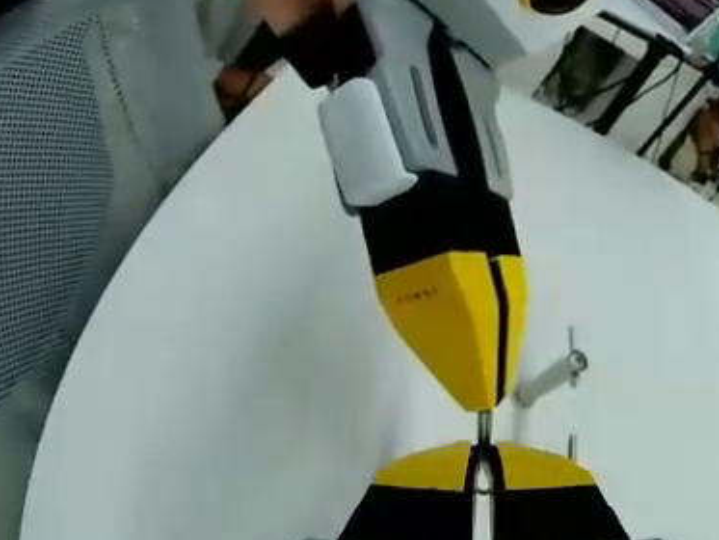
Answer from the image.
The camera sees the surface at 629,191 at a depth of 42 centimetres.
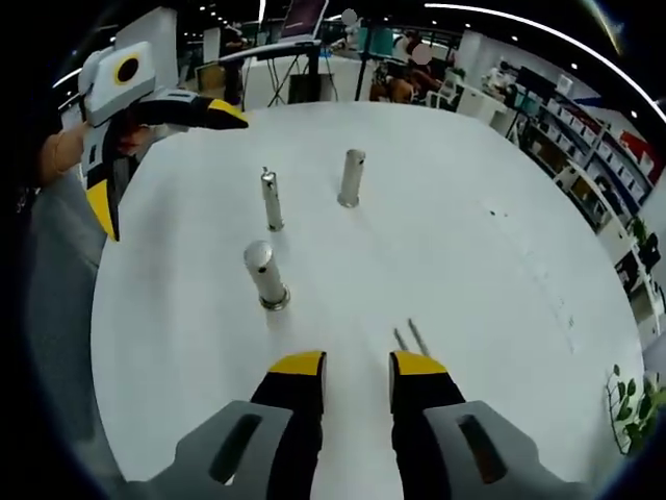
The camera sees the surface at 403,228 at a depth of 24 centimetres.
